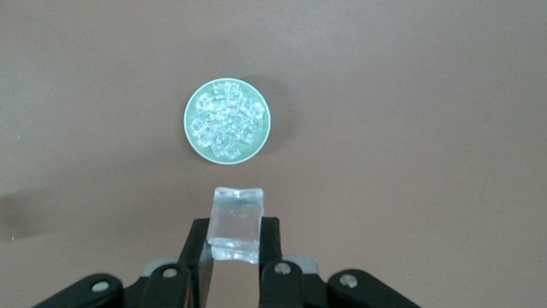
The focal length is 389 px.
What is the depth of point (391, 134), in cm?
65.2
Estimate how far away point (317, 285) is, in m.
0.12
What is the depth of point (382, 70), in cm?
64.5
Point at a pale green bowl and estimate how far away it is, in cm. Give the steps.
Pixel: (189, 118)
Endpoints: (183, 121), (271, 121)
Apparent size = 271 - 183 = 88 px
Physical size ≈ 13.6 cm
Distance = focal length · physical size / apparent size = 389 · 13.6 / 88 = 60.1 cm
